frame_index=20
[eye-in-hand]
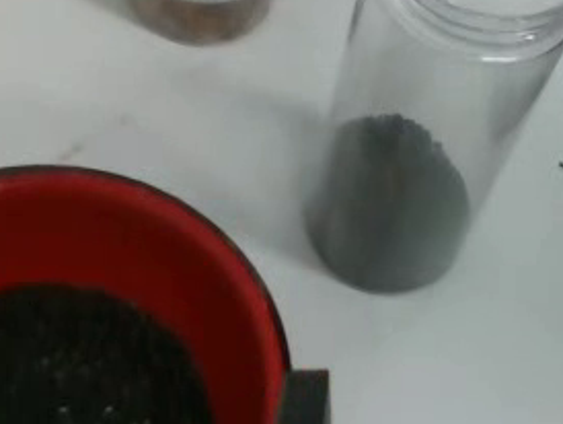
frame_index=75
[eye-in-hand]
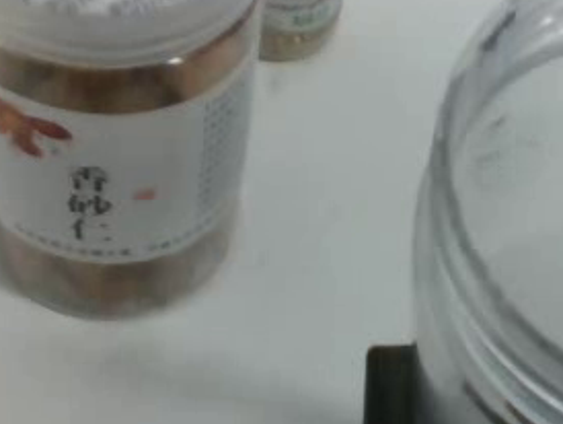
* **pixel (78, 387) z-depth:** 31.0 centimetres
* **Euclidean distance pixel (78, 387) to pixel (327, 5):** 12.7 centimetres
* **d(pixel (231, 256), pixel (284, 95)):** 5.6 centimetres
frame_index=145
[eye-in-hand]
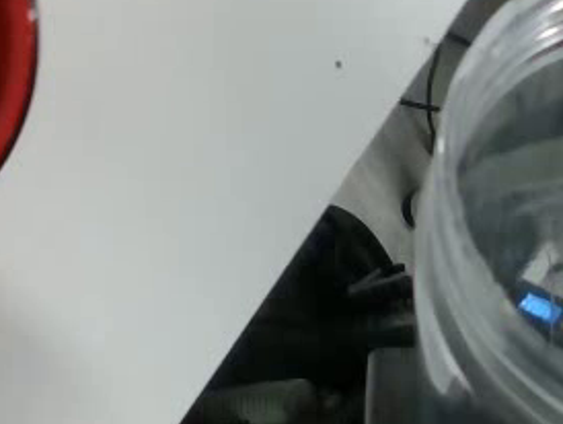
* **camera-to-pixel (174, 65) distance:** 47.0 centimetres
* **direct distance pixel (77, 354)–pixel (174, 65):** 11.5 centimetres
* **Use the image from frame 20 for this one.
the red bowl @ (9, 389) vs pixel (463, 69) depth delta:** 7.1 centimetres
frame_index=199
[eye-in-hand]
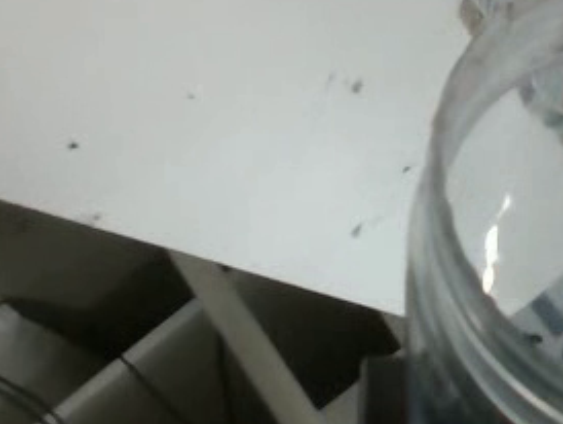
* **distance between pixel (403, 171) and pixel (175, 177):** 14.6 centimetres
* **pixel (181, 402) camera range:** 145.5 centimetres
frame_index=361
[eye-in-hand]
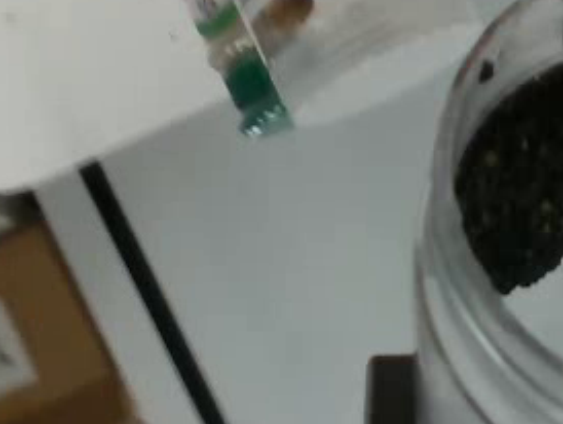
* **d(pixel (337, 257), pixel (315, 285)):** 3.2 centimetres
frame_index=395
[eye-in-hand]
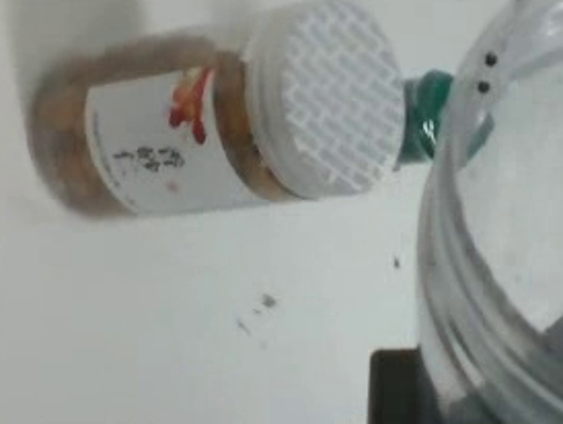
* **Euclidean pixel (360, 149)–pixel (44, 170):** 11.9 centimetres
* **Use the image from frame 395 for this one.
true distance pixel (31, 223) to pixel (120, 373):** 6.7 centimetres
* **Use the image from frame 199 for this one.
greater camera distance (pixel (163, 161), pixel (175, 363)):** Pixel (175, 363)
